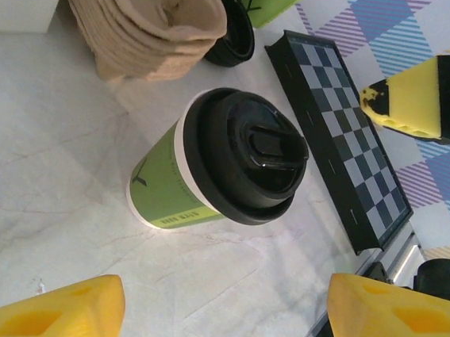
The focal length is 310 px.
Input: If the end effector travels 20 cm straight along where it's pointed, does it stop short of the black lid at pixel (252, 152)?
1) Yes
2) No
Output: 2)
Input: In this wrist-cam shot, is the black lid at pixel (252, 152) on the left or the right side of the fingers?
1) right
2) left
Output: 1)
